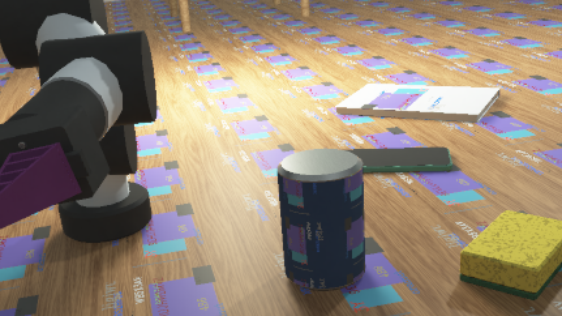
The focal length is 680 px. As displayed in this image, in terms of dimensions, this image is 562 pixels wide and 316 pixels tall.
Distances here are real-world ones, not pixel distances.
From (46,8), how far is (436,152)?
515 mm

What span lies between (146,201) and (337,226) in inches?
10.46

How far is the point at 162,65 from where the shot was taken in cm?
162.2

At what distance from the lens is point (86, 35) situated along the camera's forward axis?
22.70 inches

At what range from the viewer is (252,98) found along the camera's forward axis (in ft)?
4.12

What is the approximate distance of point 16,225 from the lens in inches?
30.76

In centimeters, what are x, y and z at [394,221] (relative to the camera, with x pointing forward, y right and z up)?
(71.9, 11.9, -6.7)

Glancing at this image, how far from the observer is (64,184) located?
0.41 metres

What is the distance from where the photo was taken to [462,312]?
54.8cm

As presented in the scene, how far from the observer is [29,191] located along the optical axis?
1.289 feet

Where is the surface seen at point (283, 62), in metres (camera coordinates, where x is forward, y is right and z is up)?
(1.544, 0.004, 0.214)

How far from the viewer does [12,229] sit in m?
0.77

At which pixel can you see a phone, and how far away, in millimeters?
[404,159], 868 millimeters

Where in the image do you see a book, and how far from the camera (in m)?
(420, 102), 1.094 m
